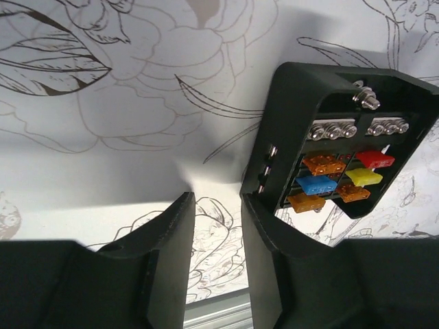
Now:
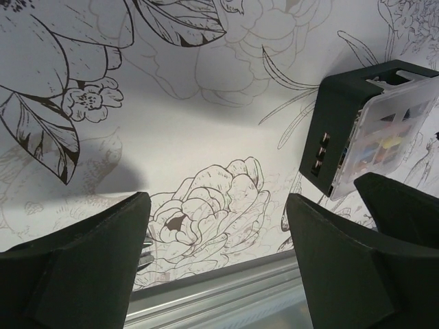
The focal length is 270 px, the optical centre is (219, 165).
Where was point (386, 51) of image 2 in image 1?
[389, 51]
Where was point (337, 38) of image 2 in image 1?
[299, 46]
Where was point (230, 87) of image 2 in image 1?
[144, 130]
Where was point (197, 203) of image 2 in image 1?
hidden
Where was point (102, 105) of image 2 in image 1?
out of view
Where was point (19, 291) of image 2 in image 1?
on the gripper
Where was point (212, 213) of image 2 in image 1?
hidden
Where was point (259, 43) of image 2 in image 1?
[170, 73]
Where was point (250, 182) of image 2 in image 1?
[214, 221]
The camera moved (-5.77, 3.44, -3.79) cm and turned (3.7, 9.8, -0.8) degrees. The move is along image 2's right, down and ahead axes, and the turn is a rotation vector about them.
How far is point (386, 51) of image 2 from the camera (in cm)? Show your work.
Same point in image 1: (389, 51)
Lens distortion: small
Corrected for the turn = (389, 51) rotated by (-3.7, -9.8, 0.8) degrees = (329, 81)
Parallax in x = 329 - 386 = -57 px
Pixels from centre = 329 - 219 = 110 px
Depth = (focal length · move right - pixels from centre · move ahead) / parallax = (270 · (-5.77) - 110 · (-3.79)) / (-57) = (-1557.9 - (-416.9)) / (-57) = -1141 / (-57) = 20.0 cm
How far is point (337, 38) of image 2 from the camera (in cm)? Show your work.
Same point in image 1: (299, 46)
Lens distortion: small
Corrected for the turn = (299, 46) rotated by (-3.7, -9.8, 0.8) degrees = (251, 71)
Parallax in x = 251 - 337 = -86 px
Pixels from centre = 251 - 219 = 32 px
Depth = (focal length · move right - pixels from centre · move ahead) / parallax = (270 · (-5.77) - 32 · (-3.79)) / (-86) = (-1557.9 - (-121.28)) / (-86) = -1436.62 / (-86) = 16.7 cm
